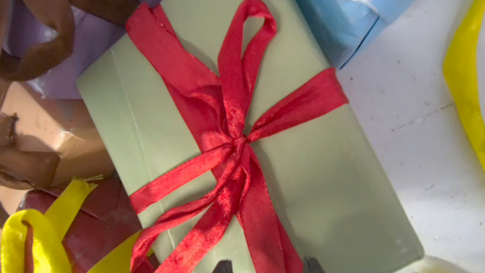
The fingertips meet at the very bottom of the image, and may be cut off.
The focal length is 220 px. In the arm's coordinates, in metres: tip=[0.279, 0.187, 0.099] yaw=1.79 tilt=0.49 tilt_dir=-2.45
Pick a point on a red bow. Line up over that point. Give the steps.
Red bow: pixel (240, 142)
Spot straight below the gripper: (273, 254)
Gap right in the picture ≈ -0.016 m
Gap up in the picture ≈ 0.052 m
Picture right, in the arm's axes = (cos(yaw), sin(yaw)) = (cos(1.79), sin(1.79)) = (-0.217, 0.976)
Picture up, in the arm's axes = (-sin(yaw), cos(yaw)) = (-0.976, -0.217)
Move = gap right · picture right + gap up · picture up = -0.016 · (-0.217, 0.976) + 0.052 · (-0.976, -0.217) = (-0.047, -0.027) m
Target = tip + move = (0.279, 0.187) + (-0.047, -0.027) = (0.232, 0.160) m
Length of the move = √((-0.047)² + (-0.027)²) = 0.054 m
Already lined up (within 0.02 m)? 0.054 ≥ 0.02, so no
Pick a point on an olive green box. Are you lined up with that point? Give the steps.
Olive green box: pixel (322, 170)
Spot straight below the gripper: (273, 254)
Gap right in the picture ≈ 0.022 m
Gap up in the picture ≈ 0.039 m
Picture right, in the arm's axes = (cos(yaw), sin(yaw)) = (cos(1.79), sin(1.79)) = (-0.217, 0.976)
Picture up, in the arm's axes = (-sin(yaw), cos(yaw)) = (-0.976, -0.217)
Move = gap right · picture right + gap up · picture up = 0.022 · (-0.217, 0.976) + 0.039 · (-0.976, -0.217) = (-0.043, 0.013) m
Target = tip + move = (0.279, 0.187) + (-0.043, 0.013) = (0.236, 0.200) m
Length of the move = √((-0.043)² + 0.013²) = 0.045 m
Lined up (within 0.02 m)? 0.045 ≥ 0.02, so no
